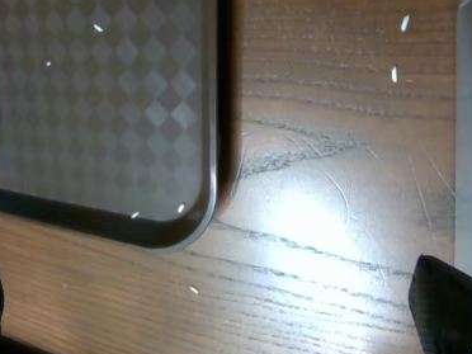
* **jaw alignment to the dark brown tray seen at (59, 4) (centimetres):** left: 9.2, up: 4.4
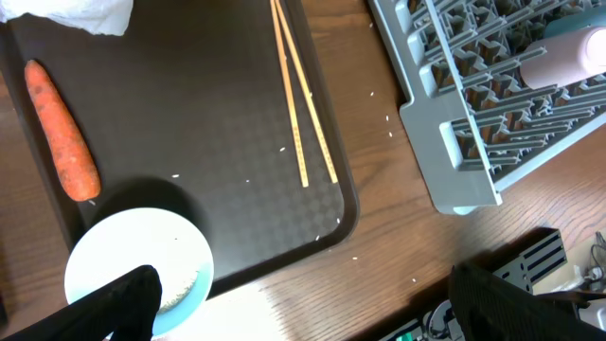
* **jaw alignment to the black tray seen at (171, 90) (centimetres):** left: 14.2, up: 0.5
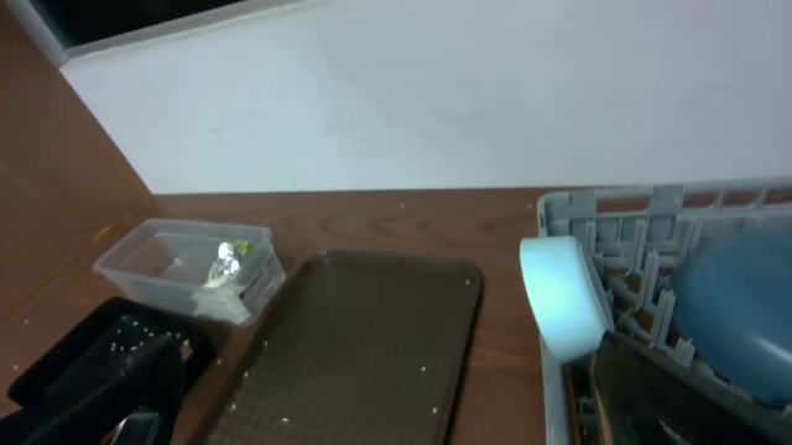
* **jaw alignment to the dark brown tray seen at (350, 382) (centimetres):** left: 5.3, down: 31.5
